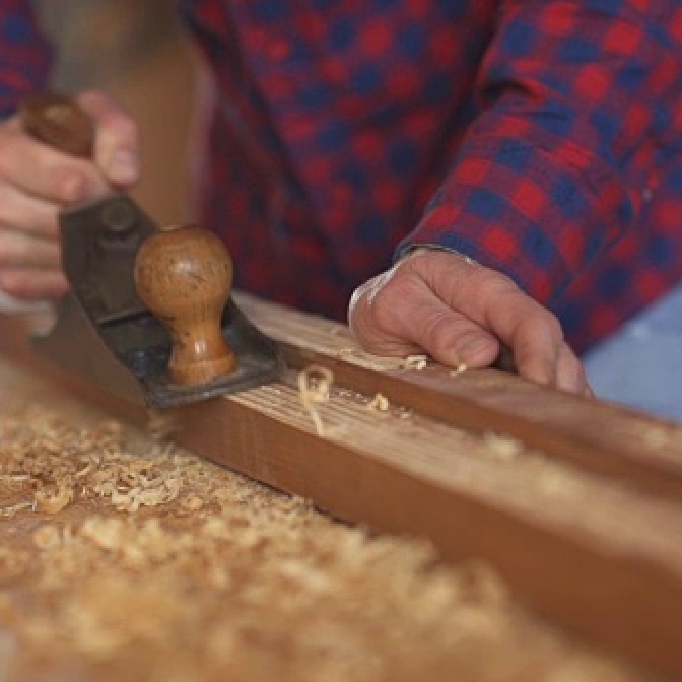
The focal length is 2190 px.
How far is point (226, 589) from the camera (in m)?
1.103
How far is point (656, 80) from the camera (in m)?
1.470
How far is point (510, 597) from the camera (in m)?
1.073
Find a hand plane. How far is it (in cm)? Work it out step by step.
Position in the image: (143, 293)
Edges: (21, 110), (212, 394)
Size in pixels = √((212 - 21)² + (394 - 110)²) = 342 px
Physical size ≈ 21.5 cm
Depth = focal length · physical size / size in pixels = 2190 · 21.5 / 342 = 137.7 cm
